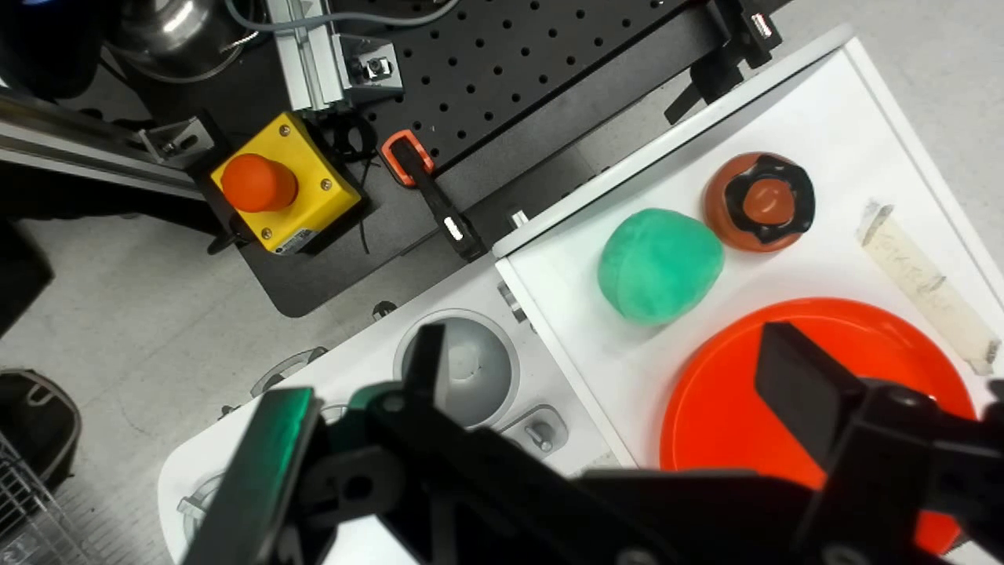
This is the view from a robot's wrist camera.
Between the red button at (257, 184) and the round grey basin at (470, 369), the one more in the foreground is the red button.
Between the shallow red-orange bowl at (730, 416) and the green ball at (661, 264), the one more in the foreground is the green ball.
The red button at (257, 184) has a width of 4.1 cm.
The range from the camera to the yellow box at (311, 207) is 41.1 cm.
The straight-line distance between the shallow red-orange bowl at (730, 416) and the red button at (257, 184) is 33.0 cm.
